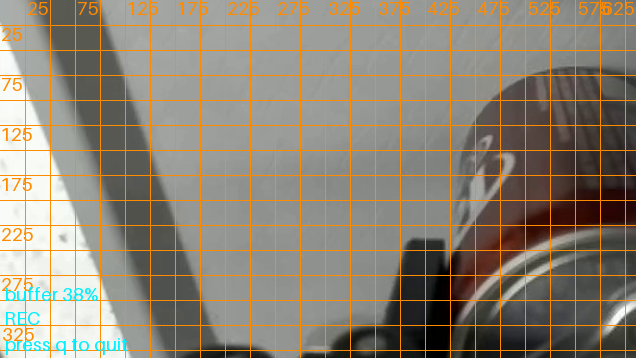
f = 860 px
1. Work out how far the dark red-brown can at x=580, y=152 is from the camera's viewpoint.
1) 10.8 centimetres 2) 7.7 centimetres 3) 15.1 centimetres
3
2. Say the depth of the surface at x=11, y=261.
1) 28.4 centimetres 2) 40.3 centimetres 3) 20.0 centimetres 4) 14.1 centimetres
1
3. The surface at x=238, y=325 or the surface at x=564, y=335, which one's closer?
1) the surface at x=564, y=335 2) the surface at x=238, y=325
1
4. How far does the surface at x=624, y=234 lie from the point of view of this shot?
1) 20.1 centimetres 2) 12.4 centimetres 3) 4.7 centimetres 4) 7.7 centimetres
2
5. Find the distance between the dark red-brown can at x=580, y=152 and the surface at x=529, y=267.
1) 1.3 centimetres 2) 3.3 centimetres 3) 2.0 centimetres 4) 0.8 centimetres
2
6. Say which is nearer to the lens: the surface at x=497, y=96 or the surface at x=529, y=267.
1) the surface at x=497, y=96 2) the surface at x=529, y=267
2
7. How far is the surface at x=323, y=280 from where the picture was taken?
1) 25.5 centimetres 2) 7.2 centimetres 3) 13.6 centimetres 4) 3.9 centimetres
1
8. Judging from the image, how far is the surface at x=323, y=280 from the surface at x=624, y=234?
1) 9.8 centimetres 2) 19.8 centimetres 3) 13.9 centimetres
3
